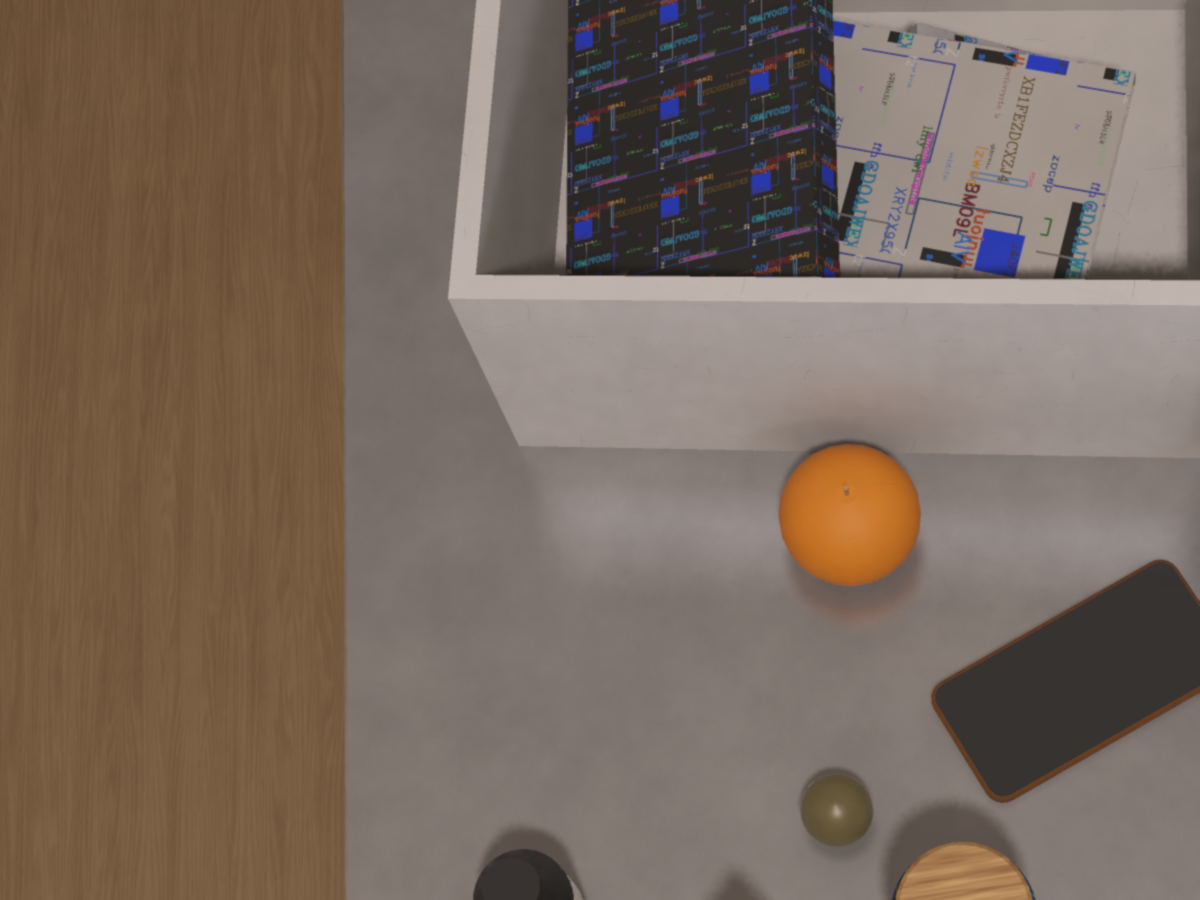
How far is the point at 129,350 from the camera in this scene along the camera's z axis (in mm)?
2414

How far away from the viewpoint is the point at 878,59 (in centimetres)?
141.5

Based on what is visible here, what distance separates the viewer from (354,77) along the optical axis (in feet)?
5.232

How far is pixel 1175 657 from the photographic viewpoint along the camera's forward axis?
1390 mm

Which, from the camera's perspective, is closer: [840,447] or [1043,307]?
[1043,307]

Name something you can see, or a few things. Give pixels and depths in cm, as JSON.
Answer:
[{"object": "ball", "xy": [836, 810], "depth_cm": 135.5}]

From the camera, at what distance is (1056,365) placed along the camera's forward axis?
1.319m

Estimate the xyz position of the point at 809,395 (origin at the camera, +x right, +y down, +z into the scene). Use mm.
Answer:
(115, -30, 1384)

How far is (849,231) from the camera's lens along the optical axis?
4.551ft

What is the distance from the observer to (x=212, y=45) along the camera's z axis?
8.260 feet

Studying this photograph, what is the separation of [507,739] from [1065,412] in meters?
0.362

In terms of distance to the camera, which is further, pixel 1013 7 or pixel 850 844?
pixel 1013 7

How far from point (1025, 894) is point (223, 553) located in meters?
1.245

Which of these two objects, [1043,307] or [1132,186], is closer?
[1043,307]

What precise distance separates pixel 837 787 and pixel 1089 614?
176mm

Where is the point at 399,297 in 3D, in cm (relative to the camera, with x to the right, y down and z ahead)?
(-12.2, -9.3, 153.8)

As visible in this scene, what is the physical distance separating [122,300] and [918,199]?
122.5 cm

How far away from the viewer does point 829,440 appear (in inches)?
57.06
